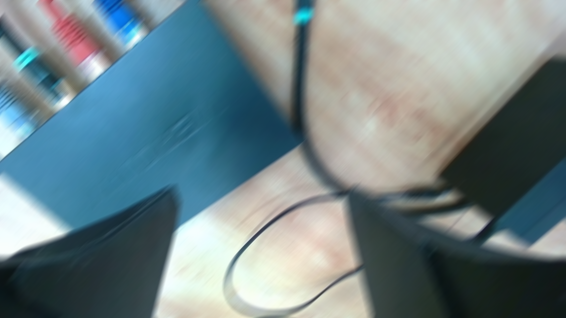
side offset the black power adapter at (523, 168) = Right 158 mm.
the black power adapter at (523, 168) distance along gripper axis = 29 mm.
